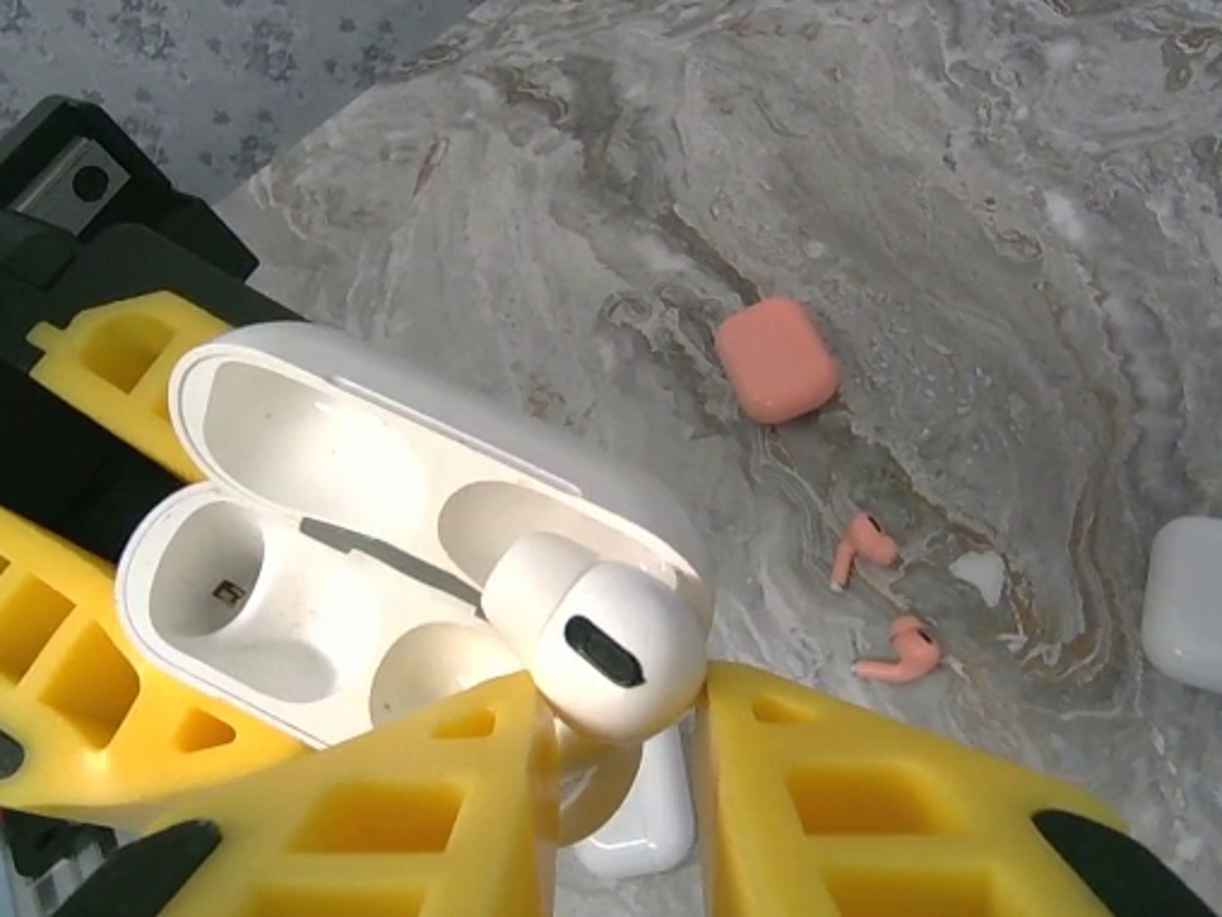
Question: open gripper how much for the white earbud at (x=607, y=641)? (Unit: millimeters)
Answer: 14 millimeters

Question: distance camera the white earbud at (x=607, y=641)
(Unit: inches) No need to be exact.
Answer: 3 inches

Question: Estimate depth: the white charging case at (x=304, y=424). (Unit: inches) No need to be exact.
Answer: 4 inches

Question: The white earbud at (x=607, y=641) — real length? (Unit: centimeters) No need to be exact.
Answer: 2 centimeters

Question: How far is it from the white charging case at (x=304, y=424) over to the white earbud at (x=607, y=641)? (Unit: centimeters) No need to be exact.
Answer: 4 centimeters

